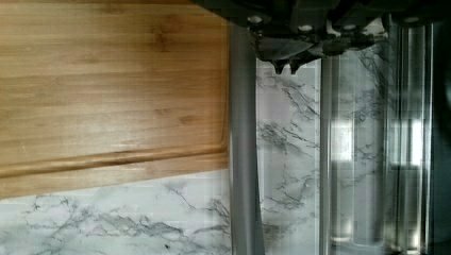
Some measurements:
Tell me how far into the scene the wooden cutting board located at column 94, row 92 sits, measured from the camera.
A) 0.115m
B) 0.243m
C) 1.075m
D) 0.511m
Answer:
B
